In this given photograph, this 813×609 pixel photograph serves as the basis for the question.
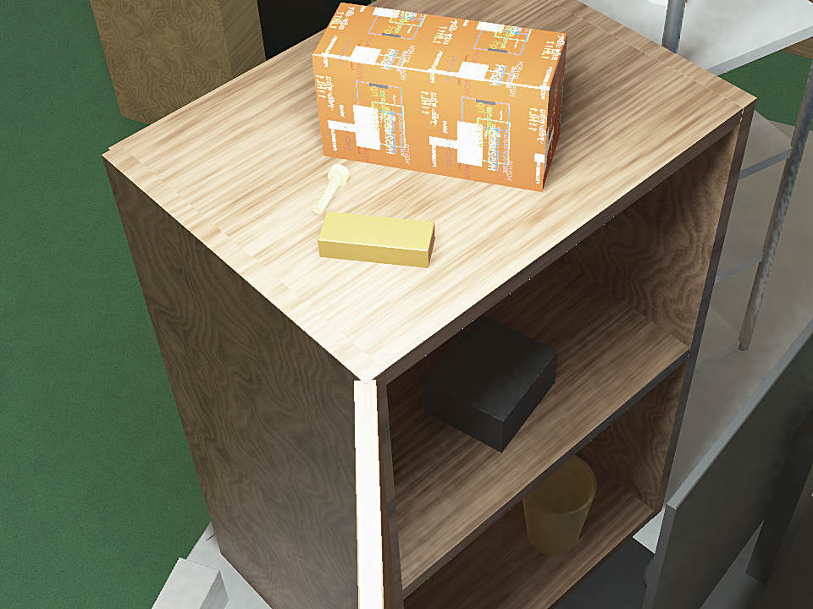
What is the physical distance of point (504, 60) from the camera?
829 millimetres

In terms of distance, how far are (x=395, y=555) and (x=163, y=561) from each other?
1.486m

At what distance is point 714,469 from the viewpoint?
35.38 inches

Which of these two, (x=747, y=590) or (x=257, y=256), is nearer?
(x=257, y=256)

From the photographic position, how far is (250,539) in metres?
1.229

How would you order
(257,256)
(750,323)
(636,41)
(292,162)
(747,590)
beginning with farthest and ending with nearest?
(750,323), (747,590), (636,41), (292,162), (257,256)

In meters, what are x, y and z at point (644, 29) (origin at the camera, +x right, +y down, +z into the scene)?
(0.233, -0.270, 1.171)

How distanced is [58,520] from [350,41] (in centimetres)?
178.7

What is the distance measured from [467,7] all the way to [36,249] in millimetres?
2102

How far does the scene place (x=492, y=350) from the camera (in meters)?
1.097

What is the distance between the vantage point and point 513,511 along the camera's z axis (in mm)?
1380

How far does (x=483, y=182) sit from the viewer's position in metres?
0.886

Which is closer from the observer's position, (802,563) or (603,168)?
(603,168)

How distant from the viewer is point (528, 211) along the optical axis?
86.5 centimetres

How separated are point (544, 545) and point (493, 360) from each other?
1.077 feet

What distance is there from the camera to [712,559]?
1.101 meters

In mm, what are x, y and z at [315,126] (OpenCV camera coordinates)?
(-71, -140, 937)

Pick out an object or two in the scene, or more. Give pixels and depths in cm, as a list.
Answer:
- box [489,381]: 107.3 cm
- cup [560,497]: 135.3 cm
